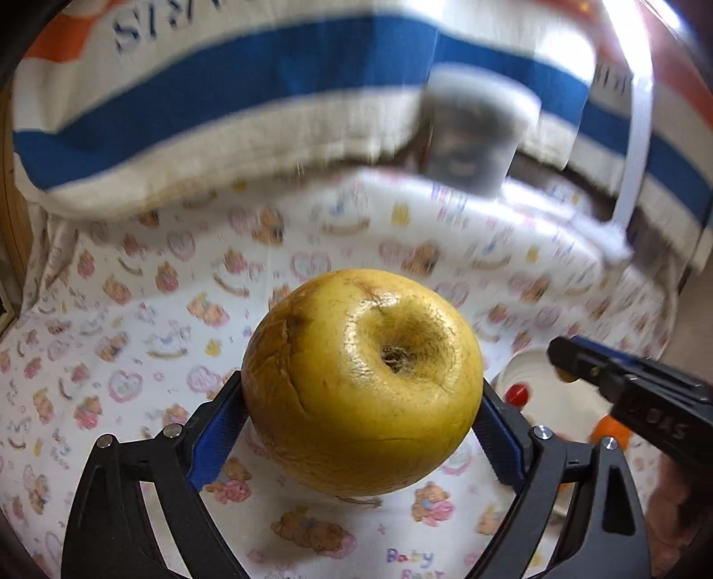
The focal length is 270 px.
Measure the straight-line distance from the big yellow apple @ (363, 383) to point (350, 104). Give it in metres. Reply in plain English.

I'd say 0.163 meters.

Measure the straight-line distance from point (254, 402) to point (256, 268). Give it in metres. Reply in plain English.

I'd say 0.181 meters.

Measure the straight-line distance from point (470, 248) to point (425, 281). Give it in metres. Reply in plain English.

I'd say 0.051 meters.

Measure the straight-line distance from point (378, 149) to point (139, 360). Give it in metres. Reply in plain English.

I'd say 0.260 meters.

